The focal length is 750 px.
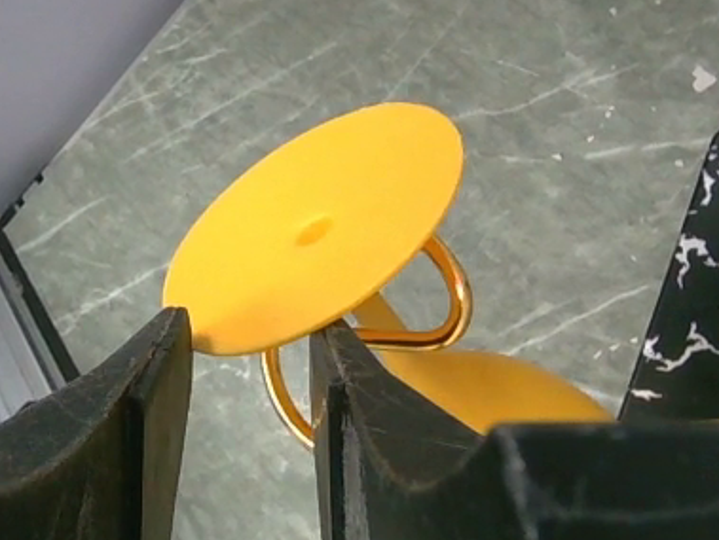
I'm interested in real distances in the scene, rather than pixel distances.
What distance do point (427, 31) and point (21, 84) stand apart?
1.066 ft

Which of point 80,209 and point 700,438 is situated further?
point 80,209

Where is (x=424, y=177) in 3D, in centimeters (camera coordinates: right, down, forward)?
(1.2, -1.8, 14.8)

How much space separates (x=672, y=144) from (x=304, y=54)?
243 millimetres

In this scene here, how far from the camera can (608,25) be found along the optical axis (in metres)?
0.43

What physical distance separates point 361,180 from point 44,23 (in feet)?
1.57

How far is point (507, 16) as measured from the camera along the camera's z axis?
455 millimetres

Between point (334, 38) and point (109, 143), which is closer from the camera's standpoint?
point (334, 38)

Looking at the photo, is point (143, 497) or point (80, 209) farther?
point (80, 209)

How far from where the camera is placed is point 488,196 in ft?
1.46

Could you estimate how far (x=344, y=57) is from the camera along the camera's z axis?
49.9 cm

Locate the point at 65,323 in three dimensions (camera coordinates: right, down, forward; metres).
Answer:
(-0.233, 0.042, 0.572)

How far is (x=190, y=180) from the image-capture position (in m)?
0.54

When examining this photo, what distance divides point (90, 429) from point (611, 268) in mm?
367

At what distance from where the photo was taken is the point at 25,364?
0.58 metres

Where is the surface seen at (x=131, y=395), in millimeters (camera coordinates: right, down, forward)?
(-30, 17, 98)

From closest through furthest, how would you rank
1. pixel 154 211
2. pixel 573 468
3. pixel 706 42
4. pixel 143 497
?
pixel 573 468, pixel 143 497, pixel 706 42, pixel 154 211

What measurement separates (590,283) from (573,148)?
0.08 metres

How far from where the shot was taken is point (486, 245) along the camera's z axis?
0.44 meters

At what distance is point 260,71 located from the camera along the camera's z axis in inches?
20.72

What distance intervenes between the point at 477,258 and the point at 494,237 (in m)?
0.01

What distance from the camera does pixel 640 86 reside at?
41.9 centimetres

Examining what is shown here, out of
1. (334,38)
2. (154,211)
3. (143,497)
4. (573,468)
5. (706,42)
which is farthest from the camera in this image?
(154,211)
